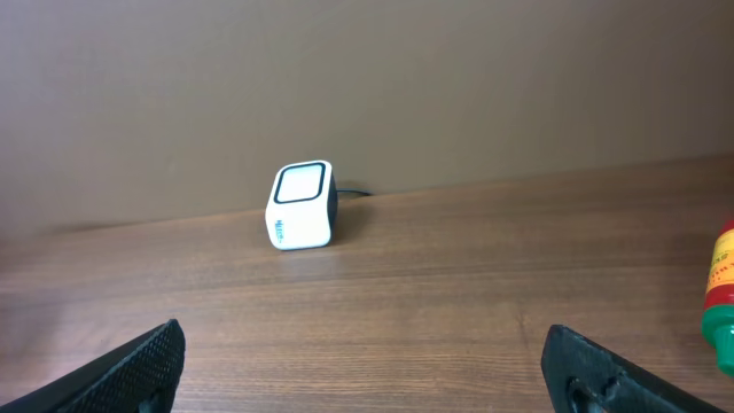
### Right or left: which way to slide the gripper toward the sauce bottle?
right

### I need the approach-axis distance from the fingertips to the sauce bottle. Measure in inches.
5.4

